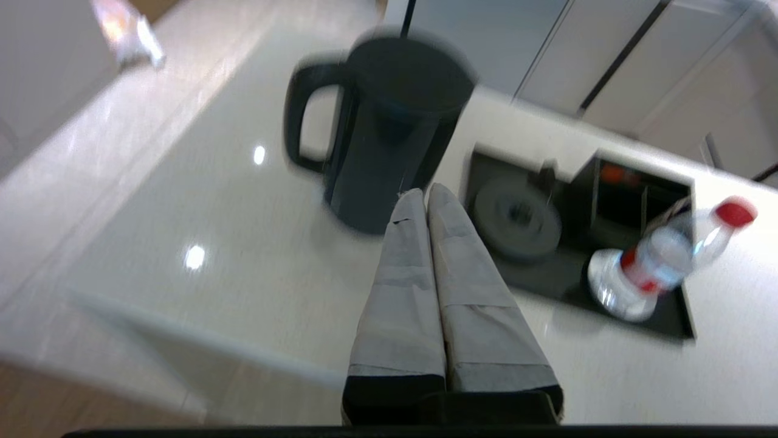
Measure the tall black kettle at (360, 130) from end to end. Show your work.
Real span ~ 22.6 cm
Edges: (327, 202), (403, 38)
Span in pixels = sqrt((403 - 327)**2 + (202 - 38)**2) = 181 px
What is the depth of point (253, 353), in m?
0.440
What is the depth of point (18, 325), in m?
1.166
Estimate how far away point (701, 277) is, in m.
0.635
